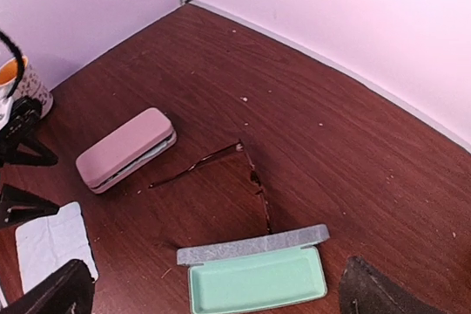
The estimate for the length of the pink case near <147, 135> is 16.2 cm.
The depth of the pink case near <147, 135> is 44.4 cm.
